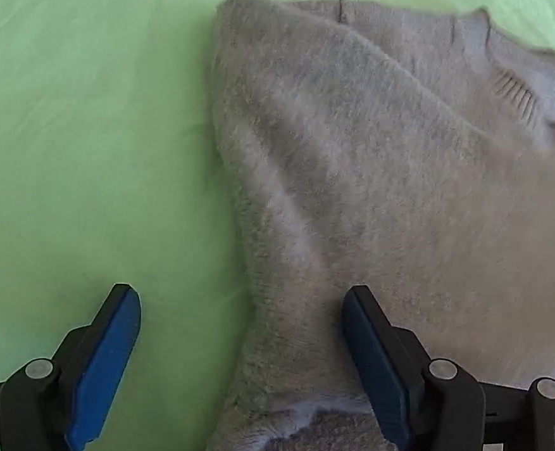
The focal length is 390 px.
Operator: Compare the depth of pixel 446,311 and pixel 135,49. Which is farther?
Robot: pixel 135,49
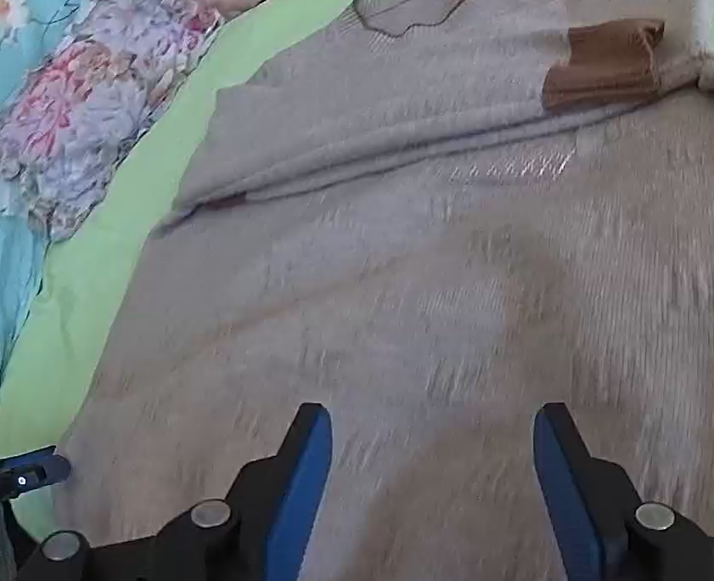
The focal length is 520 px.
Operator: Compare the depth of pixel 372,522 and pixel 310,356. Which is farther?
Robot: pixel 310,356
